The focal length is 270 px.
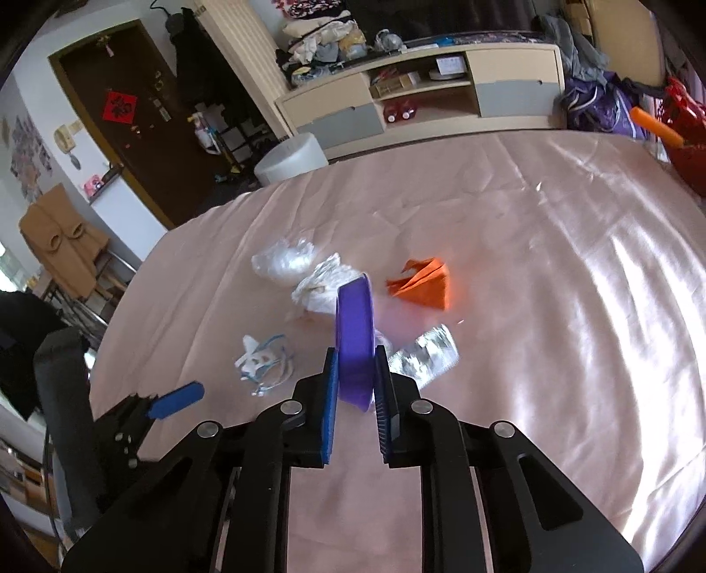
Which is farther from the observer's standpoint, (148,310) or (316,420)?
(148,310)

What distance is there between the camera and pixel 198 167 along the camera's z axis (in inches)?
72.74

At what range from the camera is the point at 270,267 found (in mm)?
240

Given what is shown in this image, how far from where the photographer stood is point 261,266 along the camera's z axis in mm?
246

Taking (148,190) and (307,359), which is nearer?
(307,359)

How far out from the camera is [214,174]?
198.7 cm

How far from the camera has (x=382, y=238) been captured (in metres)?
0.248

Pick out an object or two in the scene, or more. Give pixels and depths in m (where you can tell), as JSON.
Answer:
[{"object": "clear plastic bag", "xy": [282, 262]}, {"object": "orange folded paper", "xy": [423, 284], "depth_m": 0.167}, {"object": "blue-and-white face mask", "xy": [264, 359]}, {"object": "silver blister pack", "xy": [423, 355], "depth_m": 0.141}, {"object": "crumpled white tissue", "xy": [321, 289], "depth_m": 0.198}, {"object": "low cabinet", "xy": [419, 102], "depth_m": 1.212}]

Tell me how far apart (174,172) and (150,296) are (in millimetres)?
1878

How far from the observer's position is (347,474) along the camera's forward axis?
0.135 metres

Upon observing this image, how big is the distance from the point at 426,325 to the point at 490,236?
0.095 m

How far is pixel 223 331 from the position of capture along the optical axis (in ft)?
0.834

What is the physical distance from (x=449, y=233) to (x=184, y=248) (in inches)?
18.69

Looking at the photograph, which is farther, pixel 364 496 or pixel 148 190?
pixel 148 190

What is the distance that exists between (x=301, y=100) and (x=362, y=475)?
4.886 feet

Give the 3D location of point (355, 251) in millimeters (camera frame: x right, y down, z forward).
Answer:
(3, -35, 250)

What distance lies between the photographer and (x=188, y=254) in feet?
1.384

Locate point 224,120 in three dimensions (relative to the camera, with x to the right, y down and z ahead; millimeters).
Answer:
(-936, -1250, 1549)
